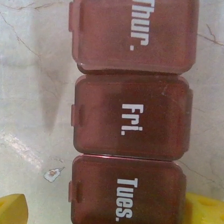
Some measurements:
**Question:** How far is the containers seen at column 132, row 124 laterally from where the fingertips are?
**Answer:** 1.0cm right

